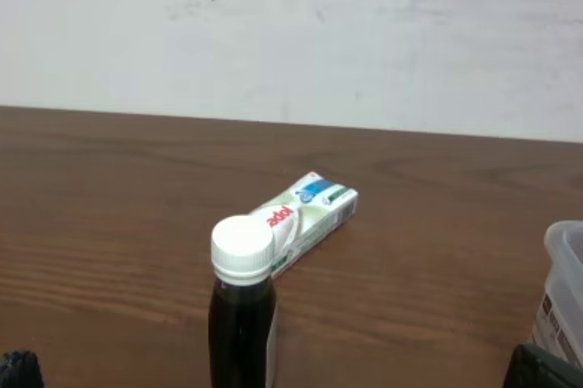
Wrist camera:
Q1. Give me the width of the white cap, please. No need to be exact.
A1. A gripper closing on the white cap needs an opening of about 29 mm.

